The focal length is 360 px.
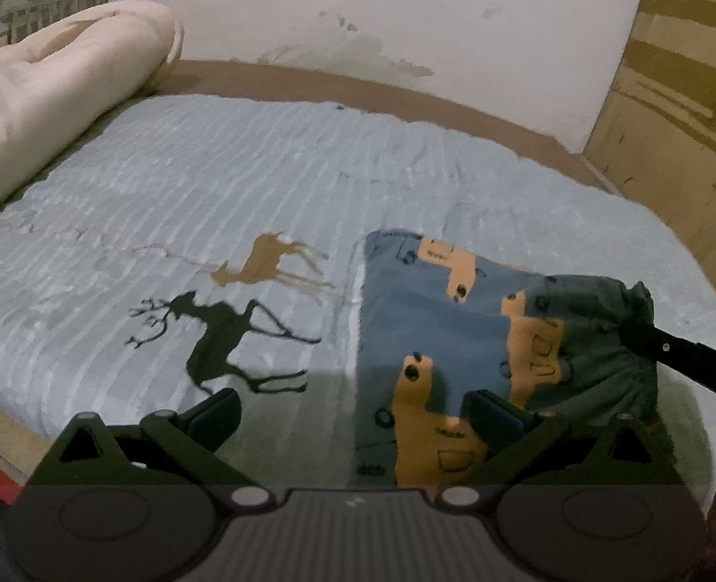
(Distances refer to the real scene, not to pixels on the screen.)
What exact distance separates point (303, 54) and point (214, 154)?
112.0cm

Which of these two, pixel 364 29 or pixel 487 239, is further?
pixel 364 29

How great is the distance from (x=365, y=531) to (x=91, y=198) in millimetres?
390

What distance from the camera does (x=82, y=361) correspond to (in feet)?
0.483

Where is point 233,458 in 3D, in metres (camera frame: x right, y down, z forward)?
(-0.056, 0.074, 0.141)

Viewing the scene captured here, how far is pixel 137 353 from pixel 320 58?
4.628ft

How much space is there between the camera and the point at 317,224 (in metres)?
0.304

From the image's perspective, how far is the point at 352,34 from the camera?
1.128 metres

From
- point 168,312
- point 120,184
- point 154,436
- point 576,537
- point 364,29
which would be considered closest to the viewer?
point 576,537

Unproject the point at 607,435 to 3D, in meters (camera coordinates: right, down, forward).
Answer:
(0.063, 0.035, 0.069)

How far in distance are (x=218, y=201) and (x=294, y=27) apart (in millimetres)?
1256

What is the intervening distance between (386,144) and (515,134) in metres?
0.829

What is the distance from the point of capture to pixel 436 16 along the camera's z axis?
1.044 metres

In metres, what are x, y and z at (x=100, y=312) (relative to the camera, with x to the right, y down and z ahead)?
(-0.158, 0.011, 0.180)

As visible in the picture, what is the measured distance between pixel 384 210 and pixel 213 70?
107.4 centimetres

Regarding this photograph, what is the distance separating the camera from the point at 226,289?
221mm

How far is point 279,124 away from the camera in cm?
49.0

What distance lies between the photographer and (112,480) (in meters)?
0.051

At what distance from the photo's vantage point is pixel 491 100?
124.1cm

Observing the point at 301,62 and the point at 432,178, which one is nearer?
the point at 432,178

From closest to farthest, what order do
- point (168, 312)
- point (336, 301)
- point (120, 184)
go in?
1. point (168, 312)
2. point (336, 301)
3. point (120, 184)

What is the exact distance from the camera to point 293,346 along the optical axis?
7.81 inches

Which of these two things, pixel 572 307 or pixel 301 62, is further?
pixel 301 62
